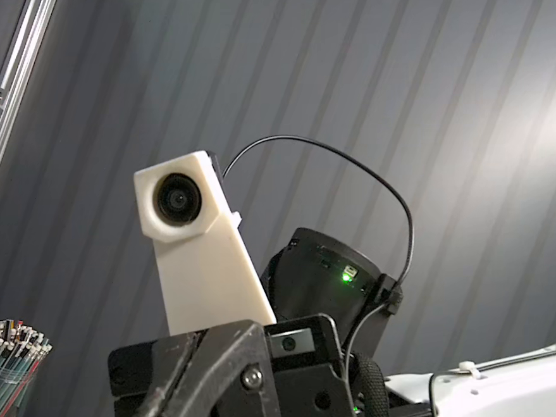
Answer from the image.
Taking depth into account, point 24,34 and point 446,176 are 0.706 m apart.
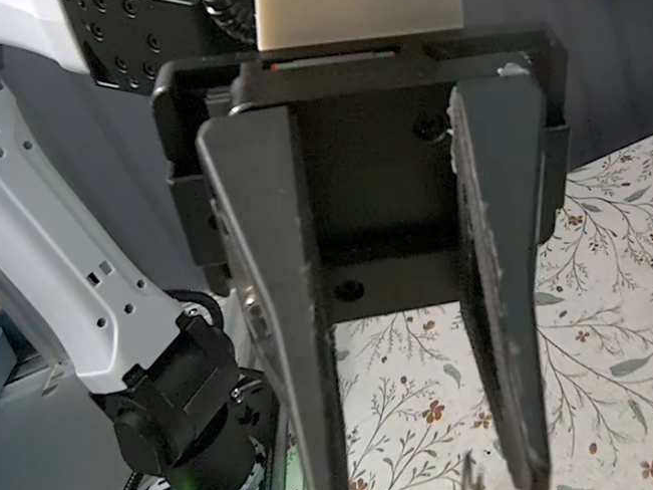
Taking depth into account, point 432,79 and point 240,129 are 0.044 m apart.
